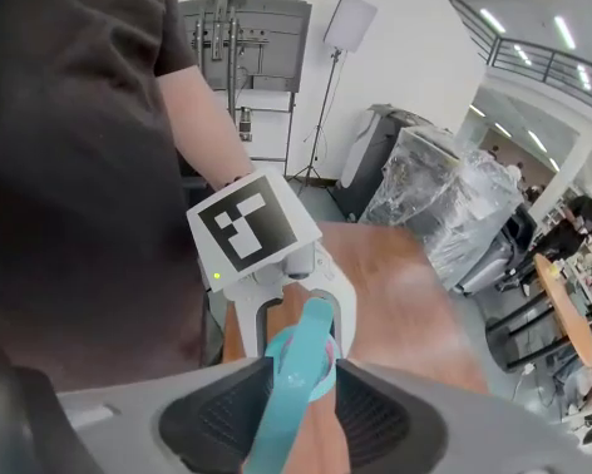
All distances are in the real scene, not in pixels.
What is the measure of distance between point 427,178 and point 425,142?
0.529 ft

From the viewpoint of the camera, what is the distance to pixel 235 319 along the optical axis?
340 mm

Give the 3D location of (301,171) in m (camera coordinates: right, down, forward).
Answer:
(0.054, -0.678, 1.932)

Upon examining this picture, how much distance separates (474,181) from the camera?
54.3 cm

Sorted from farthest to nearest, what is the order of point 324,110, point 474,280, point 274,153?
point 274,153, point 324,110, point 474,280

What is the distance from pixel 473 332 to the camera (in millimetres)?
1062

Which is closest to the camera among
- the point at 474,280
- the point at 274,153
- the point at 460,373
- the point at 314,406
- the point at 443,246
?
the point at 314,406

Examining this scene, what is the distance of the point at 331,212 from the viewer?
1.871 m

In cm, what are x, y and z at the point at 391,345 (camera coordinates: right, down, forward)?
(20.4, 22.6, 33.3)

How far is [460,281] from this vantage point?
1182 mm

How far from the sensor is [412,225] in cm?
82.0

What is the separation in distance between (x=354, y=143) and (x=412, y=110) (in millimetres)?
731

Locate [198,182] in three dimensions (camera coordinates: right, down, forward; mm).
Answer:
(-463, -269, 861)

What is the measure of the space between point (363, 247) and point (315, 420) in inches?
17.44

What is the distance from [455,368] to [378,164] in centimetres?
141.2

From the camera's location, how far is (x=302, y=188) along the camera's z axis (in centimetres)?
201.7

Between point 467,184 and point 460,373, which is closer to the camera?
point 460,373

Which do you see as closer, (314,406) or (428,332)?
(314,406)

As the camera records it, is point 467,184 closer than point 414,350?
No

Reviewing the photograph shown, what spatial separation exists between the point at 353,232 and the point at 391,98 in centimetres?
171.0

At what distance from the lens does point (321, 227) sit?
1.873ft

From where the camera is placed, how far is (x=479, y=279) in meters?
1.080

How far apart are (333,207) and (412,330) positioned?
65.34 inches
